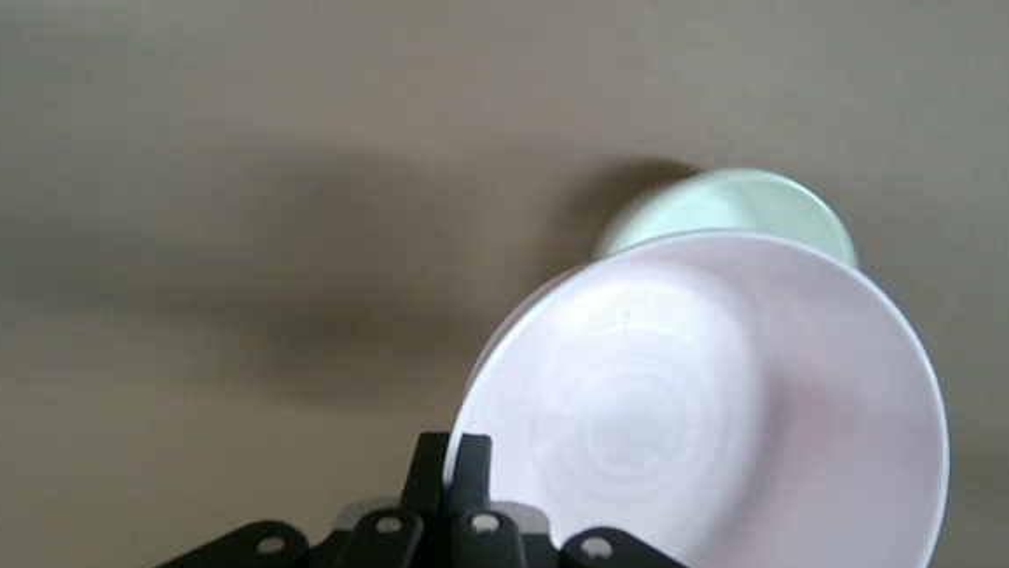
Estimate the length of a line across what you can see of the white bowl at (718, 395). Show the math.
Physical size ≈ 11.8 cm
Edges: (506, 325), (944, 498)
Size in the image = √((944 - 506)² + (498 - 325)²) = 471 px
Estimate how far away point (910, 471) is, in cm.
17.1
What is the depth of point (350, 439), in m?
0.322
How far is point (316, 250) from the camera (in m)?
0.299
